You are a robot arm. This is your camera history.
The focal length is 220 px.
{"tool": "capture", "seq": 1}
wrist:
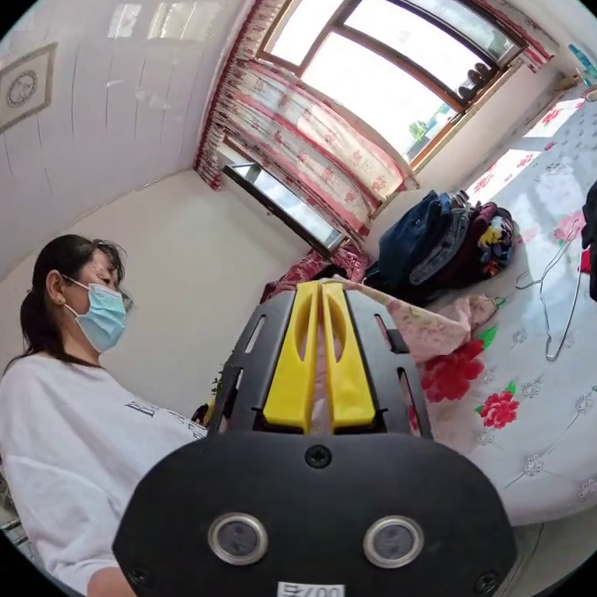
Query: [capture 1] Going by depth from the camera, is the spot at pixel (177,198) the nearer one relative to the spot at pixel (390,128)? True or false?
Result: false
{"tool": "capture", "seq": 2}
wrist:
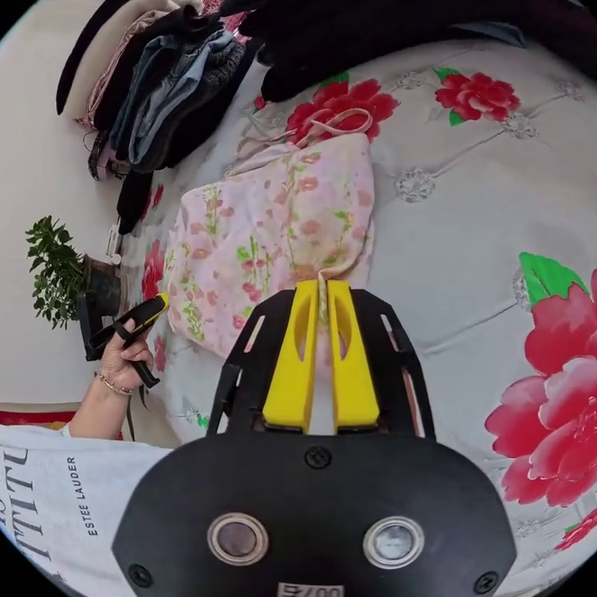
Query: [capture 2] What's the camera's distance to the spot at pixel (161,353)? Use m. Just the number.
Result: 0.43
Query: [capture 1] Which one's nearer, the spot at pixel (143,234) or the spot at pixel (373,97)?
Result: spot at pixel (373,97)
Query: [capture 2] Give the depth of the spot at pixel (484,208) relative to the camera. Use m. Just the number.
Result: 0.12
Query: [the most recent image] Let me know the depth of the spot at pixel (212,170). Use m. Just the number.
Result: 0.35
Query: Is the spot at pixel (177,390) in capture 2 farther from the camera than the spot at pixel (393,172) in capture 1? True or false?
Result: false
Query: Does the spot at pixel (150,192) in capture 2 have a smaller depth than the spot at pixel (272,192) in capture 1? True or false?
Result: true
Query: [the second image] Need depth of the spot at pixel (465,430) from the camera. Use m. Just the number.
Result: 0.11
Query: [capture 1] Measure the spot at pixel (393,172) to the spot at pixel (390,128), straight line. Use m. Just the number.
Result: 0.44
